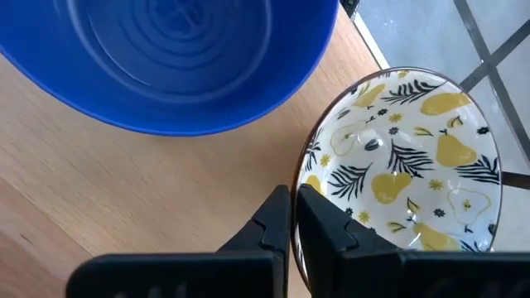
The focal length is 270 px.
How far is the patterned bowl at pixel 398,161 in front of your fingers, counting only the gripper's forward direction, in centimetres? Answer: 4.1
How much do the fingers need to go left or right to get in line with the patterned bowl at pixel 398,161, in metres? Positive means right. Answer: 0.061
